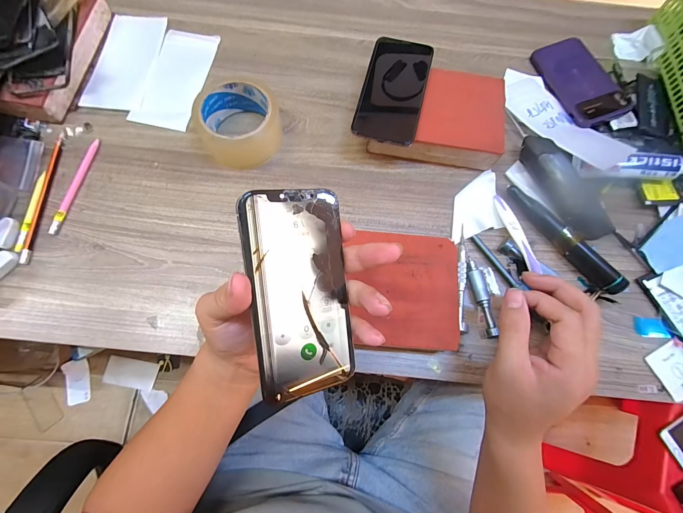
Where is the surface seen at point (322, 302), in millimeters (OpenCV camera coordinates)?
(-13, 32, 217)

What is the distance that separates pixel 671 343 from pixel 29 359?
1.234 m

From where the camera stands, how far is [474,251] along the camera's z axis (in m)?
0.366

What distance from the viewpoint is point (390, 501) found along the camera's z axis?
0.411 metres

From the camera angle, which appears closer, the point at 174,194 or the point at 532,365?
the point at 532,365

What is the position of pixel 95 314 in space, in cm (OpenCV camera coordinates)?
(-26.2, 6.2, 33.0)

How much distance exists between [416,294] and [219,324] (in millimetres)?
184

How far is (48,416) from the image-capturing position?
93.6 cm

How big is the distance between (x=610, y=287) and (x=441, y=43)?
1.316 ft

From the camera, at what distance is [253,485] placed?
1.311ft

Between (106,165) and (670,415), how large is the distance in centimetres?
102.9

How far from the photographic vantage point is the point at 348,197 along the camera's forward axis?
15.02 inches

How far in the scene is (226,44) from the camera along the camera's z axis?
44.5 centimetres

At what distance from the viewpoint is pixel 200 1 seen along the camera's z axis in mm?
465

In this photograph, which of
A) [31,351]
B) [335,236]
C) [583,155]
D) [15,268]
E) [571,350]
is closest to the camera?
[335,236]

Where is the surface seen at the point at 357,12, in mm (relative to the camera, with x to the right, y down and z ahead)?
(25, -375, 474)

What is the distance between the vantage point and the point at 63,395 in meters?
0.951

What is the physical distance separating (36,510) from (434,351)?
486mm

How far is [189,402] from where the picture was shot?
28.6cm

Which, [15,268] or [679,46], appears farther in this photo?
[679,46]

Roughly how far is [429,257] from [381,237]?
0.054 meters

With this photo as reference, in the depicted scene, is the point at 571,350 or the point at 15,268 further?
the point at 15,268

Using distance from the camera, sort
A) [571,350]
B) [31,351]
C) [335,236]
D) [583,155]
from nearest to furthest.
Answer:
[335,236]
[571,350]
[583,155]
[31,351]
